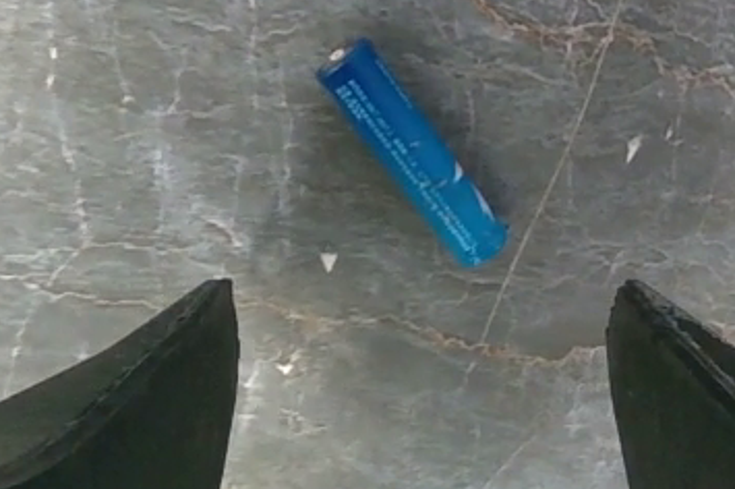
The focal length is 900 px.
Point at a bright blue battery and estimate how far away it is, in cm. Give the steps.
Pixel: (390, 125)
Endpoints: (336, 50), (488, 257)
Apparent span = sqrt((488 - 336)**2 + (257 - 50)**2) = 257 px
Actual span ~ 4.3 cm
Depth = focal length * actual span / apparent span = 900 * 4.3 / 257 = 15.1 cm
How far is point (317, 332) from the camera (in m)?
0.167
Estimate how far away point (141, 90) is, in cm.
14.8
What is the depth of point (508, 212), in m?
0.161
